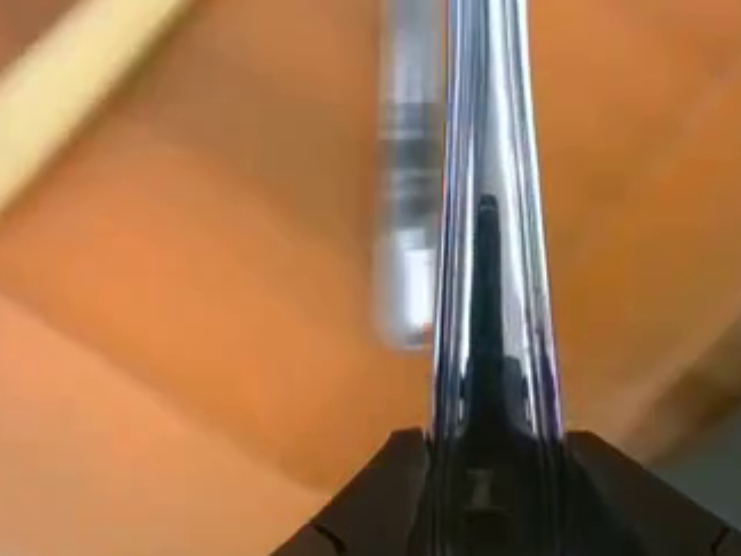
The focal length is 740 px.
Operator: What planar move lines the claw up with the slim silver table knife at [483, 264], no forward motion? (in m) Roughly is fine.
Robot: left 0.00, up 0.03
